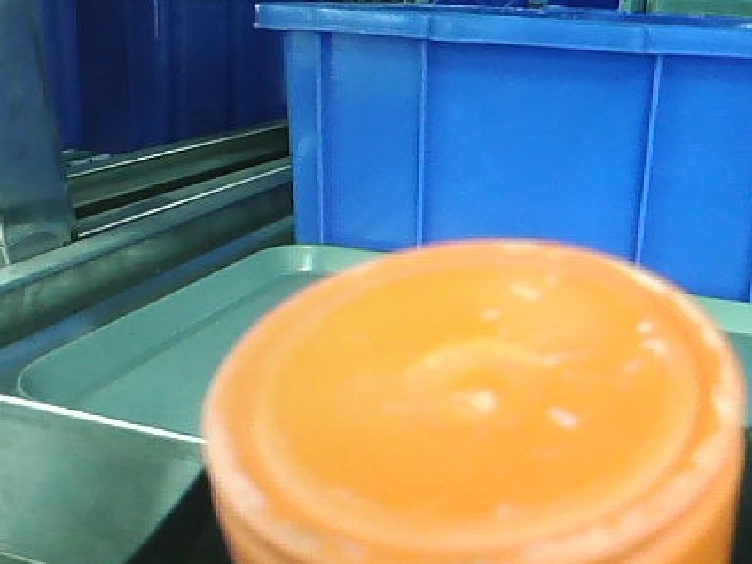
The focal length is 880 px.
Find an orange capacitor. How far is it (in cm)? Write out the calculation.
Pixel: (477, 458)
Edges: (210, 472), (742, 472)
Span in pixels = 742 - 210 = 532 px
Real span ~ 4.6 cm
Distance from the camera = focal length * real span / span in pixels = 880 * 4.6 / 532 = 7.6 cm
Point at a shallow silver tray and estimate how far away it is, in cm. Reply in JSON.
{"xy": [151, 341], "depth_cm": 43.5}
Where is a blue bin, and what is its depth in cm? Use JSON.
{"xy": [557, 146], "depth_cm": 51.9}
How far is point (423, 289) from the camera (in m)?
0.09
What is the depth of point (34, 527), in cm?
33.8
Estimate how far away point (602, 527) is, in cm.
6.7
